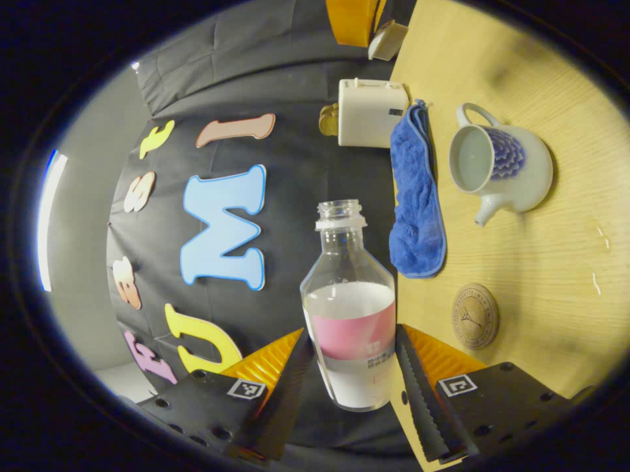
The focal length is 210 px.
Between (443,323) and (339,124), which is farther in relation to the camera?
(339,124)

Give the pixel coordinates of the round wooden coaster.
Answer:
(475, 316)

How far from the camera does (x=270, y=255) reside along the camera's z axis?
0.561 meters

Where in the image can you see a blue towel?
[416, 196]

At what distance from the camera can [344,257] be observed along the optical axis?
4.45 inches

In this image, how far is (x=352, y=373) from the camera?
0.105 meters

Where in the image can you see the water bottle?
(350, 308)

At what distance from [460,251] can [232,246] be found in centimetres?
55.3

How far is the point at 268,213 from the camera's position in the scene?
0.575m

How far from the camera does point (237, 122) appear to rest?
0.639m

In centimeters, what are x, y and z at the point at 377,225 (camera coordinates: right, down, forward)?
(16.7, -3.3, 54.2)

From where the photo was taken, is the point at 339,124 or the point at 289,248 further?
the point at 289,248

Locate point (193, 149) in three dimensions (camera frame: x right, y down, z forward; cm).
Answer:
(-48.6, -37.4, 64.9)

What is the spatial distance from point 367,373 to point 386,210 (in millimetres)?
503

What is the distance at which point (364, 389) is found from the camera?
106 mm

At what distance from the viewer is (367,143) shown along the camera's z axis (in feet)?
1.710

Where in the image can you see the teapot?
(503, 167)

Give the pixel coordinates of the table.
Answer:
(555,263)

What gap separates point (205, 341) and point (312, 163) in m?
0.735

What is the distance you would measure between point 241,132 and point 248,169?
193 mm

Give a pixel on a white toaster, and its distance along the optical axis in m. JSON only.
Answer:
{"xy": [371, 113], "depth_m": 0.386}

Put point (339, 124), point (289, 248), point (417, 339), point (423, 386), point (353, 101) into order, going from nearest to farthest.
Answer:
1. point (423, 386)
2. point (417, 339)
3. point (353, 101)
4. point (339, 124)
5. point (289, 248)

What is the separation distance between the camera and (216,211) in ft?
1.954
